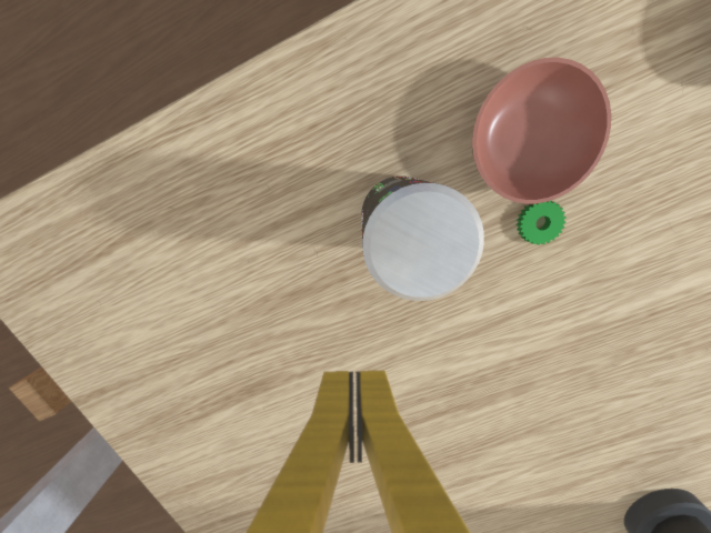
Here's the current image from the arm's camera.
> I'd like the distance from the camera to the gear at (549, 227).
0.281 m
> Give me the range from the camera to the bowl at (541, 130).
0.262 m
> Which is the more faraway one, the spot at pixel (141, 157) or the spot at pixel (261, 482)?
the spot at pixel (261, 482)
> please estimate depth for the can at (420, 238)
0.170 m
> Camera-to-spot at pixel (306, 400) range?
0.350 m
> How far apart are the can at (420, 238) and the gear at (549, 227) in real space, point to point?
0.176 m
> camera to the spot at pixel (160, 128) distance pls
0.269 m
